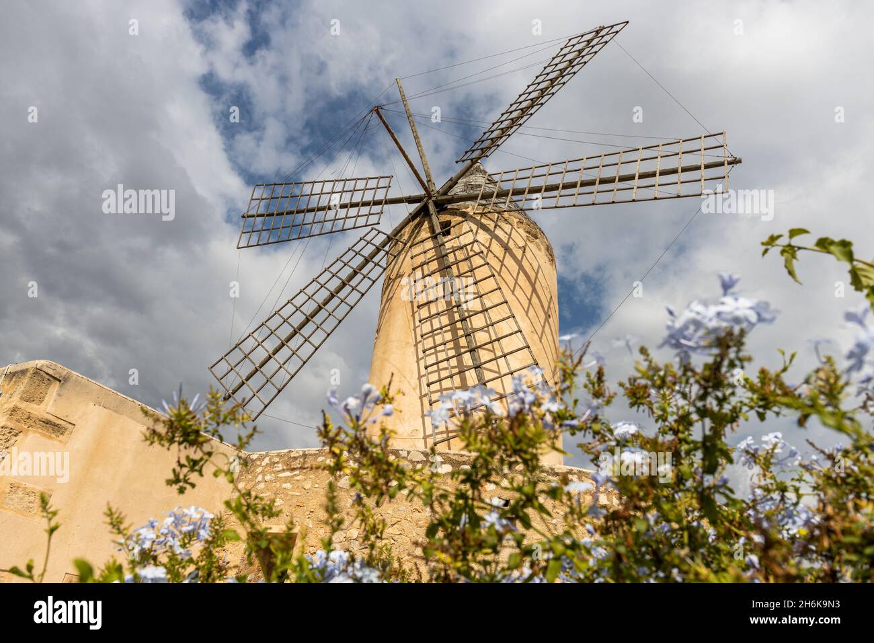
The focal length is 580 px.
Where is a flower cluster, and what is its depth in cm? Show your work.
Pixel: (713, 320)
Edge pixels: (660, 345), (765, 301)
Size in the image = √((765 − 660)² + (345 − 301)²) = 114 px
Actual size ≈ 10.0 cm
Depth = focal length × actual size ÷ size in the image = 580 × 10.0 ÷ 114 = 50.9 cm
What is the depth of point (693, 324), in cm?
51.2
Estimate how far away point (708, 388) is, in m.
0.517
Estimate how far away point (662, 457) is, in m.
0.579
